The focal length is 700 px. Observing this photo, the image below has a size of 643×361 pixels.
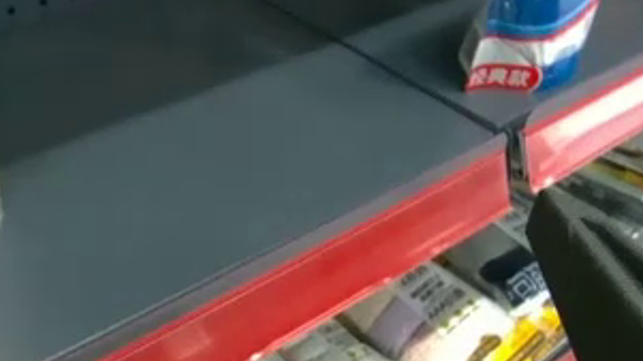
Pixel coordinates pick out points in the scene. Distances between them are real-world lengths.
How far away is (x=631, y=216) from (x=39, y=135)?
792mm

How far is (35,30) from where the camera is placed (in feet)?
1.673

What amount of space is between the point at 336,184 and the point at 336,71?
12.6 cm

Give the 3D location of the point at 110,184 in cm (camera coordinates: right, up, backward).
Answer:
(-11.6, -0.2, -37.3)

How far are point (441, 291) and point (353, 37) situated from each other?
0.369 meters

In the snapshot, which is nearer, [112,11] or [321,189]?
[321,189]

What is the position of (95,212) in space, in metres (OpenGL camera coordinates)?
(-0.118, -0.016, -0.354)

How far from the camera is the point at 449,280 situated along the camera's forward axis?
807 mm

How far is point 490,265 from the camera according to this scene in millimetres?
814

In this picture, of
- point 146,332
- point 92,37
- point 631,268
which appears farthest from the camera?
point 92,37

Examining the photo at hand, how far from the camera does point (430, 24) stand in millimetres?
546

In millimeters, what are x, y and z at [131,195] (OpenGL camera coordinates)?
(-102, -7, -367)

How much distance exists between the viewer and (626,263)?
0.116 metres

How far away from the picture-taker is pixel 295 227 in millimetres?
355

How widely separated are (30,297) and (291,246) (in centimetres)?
12.7

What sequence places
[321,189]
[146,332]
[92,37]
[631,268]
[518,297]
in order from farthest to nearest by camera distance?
1. [518,297]
2. [92,37]
3. [321,189]
4. [146,332]
5. [631,268]

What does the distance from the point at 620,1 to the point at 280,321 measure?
0.394 meters

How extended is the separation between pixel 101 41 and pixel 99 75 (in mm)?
50

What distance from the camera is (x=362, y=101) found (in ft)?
1.501

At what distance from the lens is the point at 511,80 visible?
466 millimetres

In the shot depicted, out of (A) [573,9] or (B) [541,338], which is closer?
(A) [573,9]

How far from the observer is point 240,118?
17.06 inches

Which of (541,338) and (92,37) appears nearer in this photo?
(92,37)
